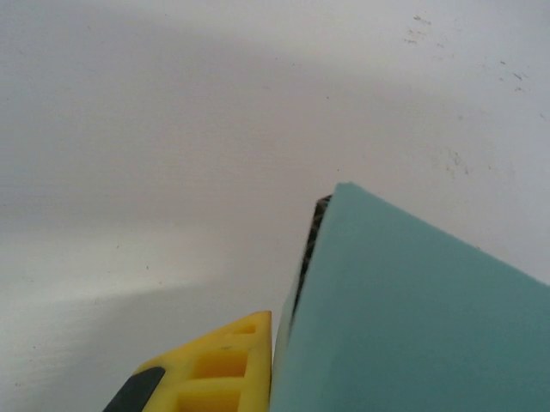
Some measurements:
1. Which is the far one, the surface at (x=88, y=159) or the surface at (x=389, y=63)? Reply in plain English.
It's the surface at (x=389, y=63).
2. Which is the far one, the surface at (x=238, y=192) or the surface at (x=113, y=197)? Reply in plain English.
It's the surface at (x=238, y=192).
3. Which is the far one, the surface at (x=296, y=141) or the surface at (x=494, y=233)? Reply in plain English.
It's the surface at (x=494, y=233).
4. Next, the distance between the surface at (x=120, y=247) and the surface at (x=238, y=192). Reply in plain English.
approx 7.3 centimetres
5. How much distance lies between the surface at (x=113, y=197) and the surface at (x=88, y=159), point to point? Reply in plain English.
Around 2.4 centimetres.
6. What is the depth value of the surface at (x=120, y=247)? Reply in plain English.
The camera is 17.5 centimetres from the surface at (x=120, y=247).
